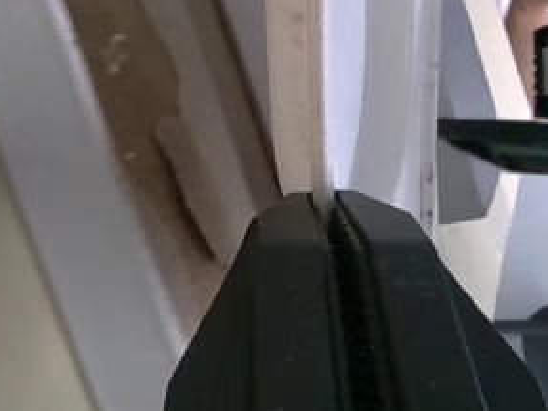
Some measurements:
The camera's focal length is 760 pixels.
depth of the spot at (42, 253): 5.8 inches
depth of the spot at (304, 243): 3.1 inches
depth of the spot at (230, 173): 8.3 inches
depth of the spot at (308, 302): 2.8 inches
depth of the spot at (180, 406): 2.5 inches
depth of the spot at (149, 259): 6.0 inches
